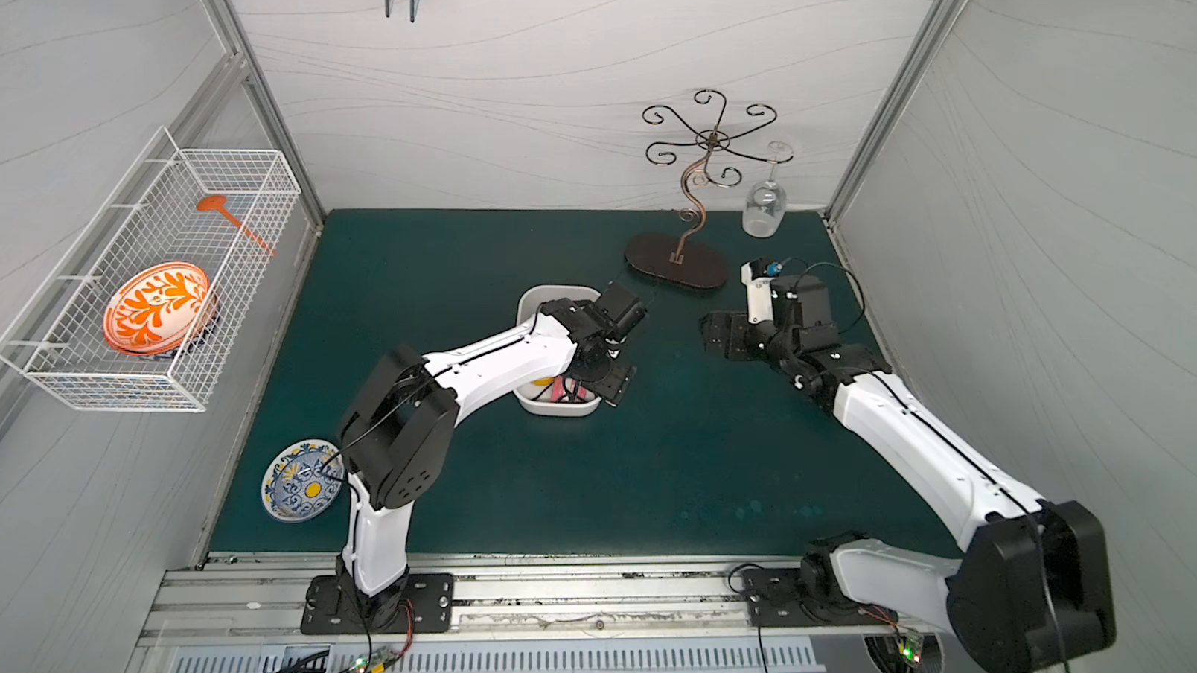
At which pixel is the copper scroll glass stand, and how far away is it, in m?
(657, 257), 1.136 m
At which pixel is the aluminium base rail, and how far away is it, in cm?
(783, 589), 75.2 cm
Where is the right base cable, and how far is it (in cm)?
(753, 564), 75.2 cm
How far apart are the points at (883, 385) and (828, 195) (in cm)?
79.9
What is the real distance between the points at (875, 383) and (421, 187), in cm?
95.8
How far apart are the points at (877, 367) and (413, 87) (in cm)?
88.1
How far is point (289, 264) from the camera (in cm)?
116.3
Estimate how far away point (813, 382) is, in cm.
60.2
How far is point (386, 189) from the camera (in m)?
1.200
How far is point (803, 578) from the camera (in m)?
0.692
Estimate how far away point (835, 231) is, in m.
1.277
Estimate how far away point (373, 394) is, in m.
0.504
